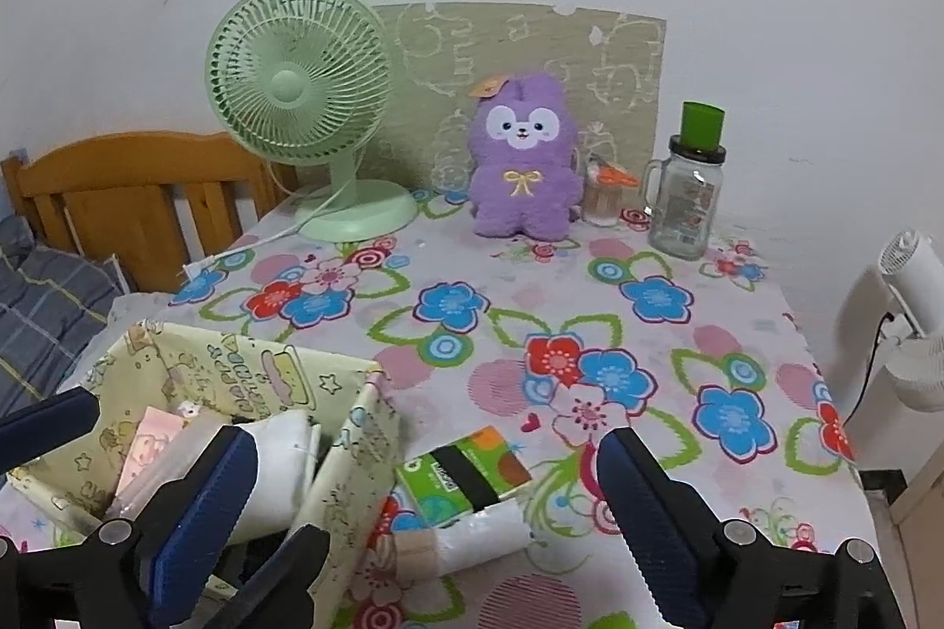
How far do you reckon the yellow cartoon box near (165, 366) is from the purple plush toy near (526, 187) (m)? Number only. 0.429
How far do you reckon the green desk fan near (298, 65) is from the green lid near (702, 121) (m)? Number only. 0.441
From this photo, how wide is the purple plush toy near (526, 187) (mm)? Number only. 122
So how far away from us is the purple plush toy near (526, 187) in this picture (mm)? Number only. 544
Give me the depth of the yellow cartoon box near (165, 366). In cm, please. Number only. 32.1
